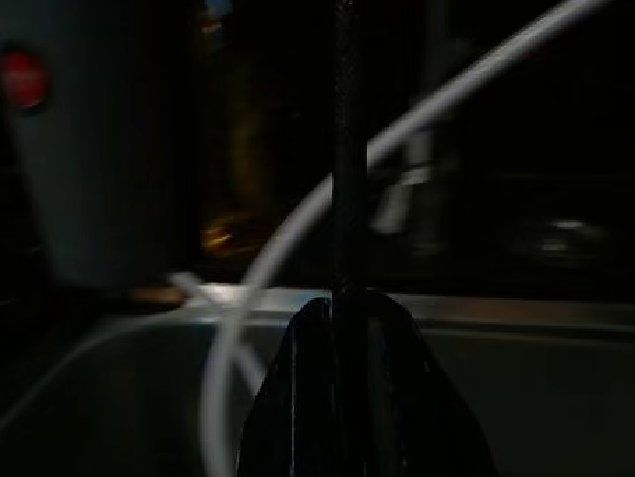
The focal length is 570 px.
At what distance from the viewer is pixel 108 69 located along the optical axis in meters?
0.360

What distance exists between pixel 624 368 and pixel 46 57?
0.428 m

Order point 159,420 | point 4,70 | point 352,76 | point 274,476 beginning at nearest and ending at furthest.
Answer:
1. point 274,476
2. point 352,76
3. point 4,70
4. point 159,420

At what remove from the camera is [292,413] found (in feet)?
0.236

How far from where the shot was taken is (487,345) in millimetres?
397

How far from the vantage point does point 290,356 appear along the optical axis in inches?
3.24

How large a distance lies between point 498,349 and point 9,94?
37.6 centimetres

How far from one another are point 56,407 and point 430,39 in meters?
0.357

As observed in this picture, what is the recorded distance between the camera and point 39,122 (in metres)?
0.369

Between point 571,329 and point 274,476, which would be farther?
point 571,329

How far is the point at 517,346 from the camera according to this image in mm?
394

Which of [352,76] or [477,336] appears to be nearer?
[352,76]

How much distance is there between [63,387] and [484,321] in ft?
0.970

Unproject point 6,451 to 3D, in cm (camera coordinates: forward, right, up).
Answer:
(33.1, -18.6, -12.7)

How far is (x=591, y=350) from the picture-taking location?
384 millimetres

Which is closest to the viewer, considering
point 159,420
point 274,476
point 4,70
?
point 274,476

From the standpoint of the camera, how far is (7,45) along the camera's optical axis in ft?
1.164

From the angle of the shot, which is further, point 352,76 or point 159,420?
point 159,420

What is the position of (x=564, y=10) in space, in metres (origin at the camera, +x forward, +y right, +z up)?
(0.285, 0.124, 0.115)

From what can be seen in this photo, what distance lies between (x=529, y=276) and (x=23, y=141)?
0.375 metres

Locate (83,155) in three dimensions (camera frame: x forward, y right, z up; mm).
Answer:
(377, -160, 57)

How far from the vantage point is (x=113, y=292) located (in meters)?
0.445
